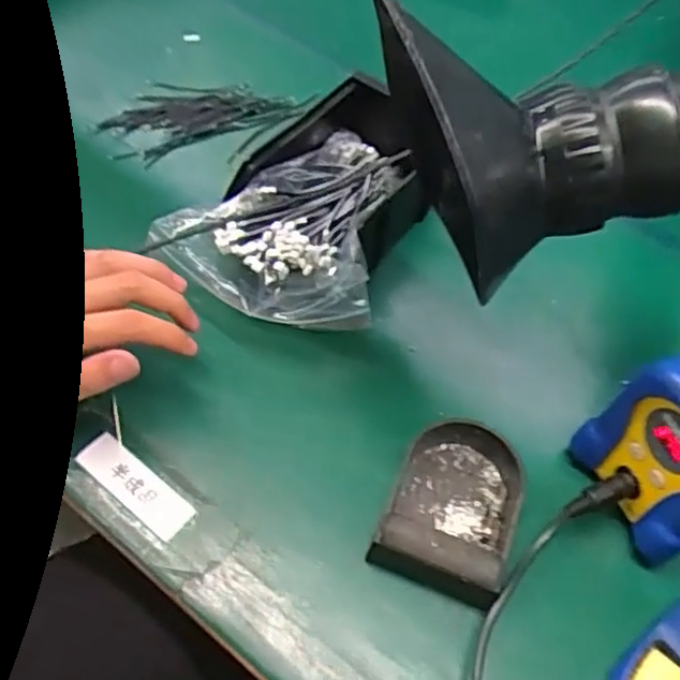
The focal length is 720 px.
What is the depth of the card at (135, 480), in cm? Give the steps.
Opposite edges: (90, 443), (183, 528)
Real span ≈ 7.8 cm
Span in the image = √((183 − 90)² + (528 − 443)²) = 126 px
Distance from the camera = focal length × real span ÷ span in the image = 720 × 7.8 ÷ 126 = 44.6 cm
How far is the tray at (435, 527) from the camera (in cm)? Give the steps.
Opposite edges: (492, 431), (426, 587)
Real span ≈ 10.2 cm
Span in the image = √((492 − 426)² + (587 − 431)²) = 169 px
Distance from the camera = focal length × real span ÷ span in the image = 720 × 10.2 ÷ 169 = 43.5 cm
